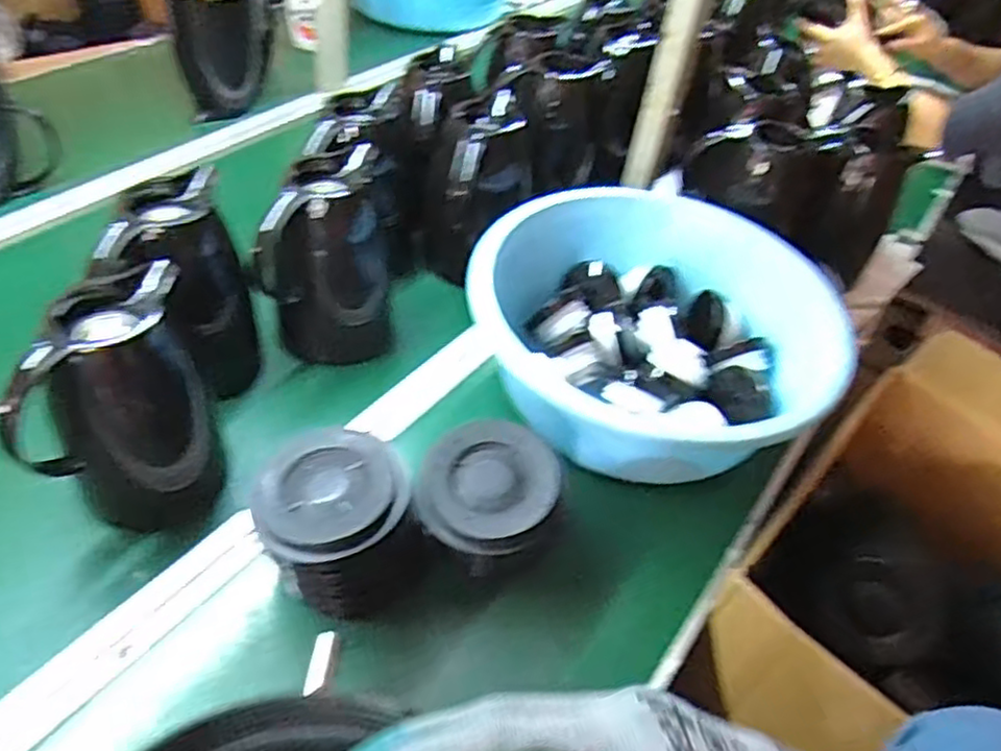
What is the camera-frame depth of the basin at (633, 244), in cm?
78.1
